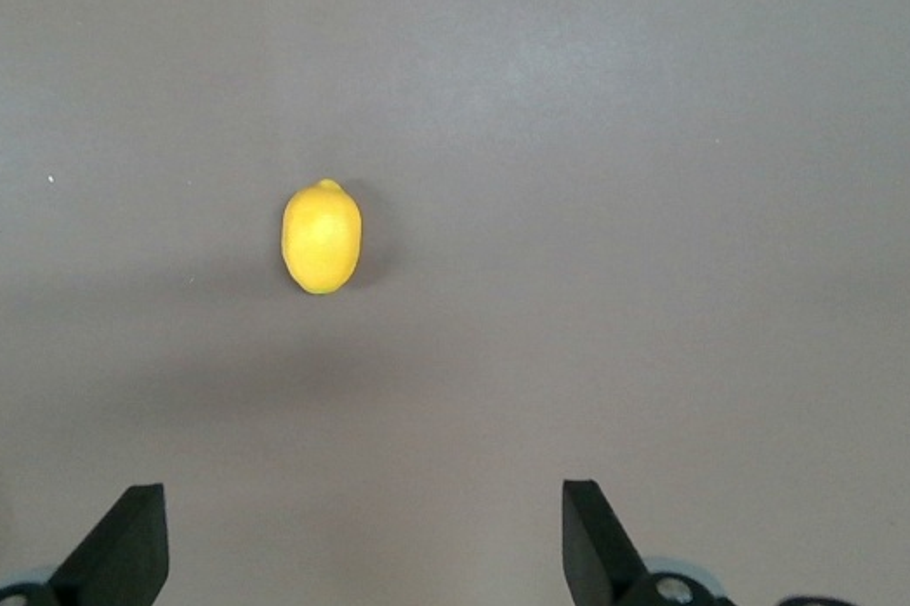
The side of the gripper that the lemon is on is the left.
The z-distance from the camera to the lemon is 51.2 cm.
